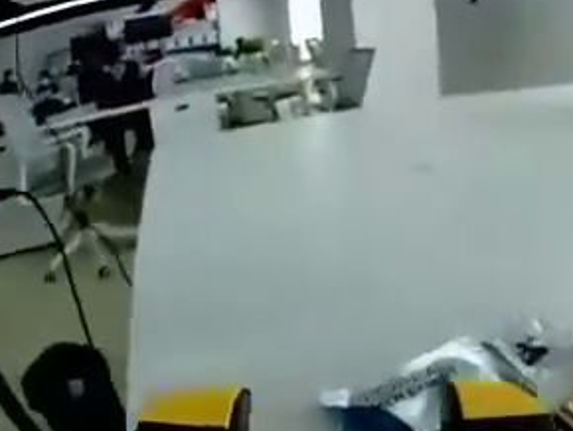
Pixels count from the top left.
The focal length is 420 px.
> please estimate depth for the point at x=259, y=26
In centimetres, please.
475 centimetres.
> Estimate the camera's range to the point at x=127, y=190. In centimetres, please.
312 centimetres.
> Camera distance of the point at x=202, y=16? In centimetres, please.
453 centimetres.
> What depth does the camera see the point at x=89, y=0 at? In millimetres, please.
4221 millimetres.
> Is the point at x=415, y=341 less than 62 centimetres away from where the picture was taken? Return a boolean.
True
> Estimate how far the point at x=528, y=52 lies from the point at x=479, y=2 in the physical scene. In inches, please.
26 inches.
